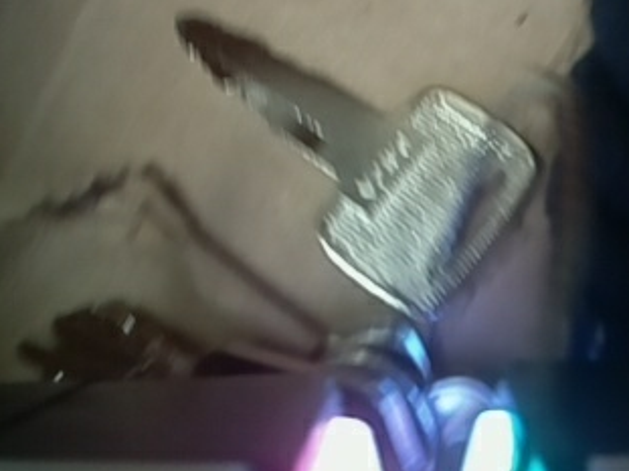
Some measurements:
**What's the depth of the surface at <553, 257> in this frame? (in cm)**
7.6 cm

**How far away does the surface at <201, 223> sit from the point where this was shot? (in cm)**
8.9 cm

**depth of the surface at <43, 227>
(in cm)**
9.4 cm

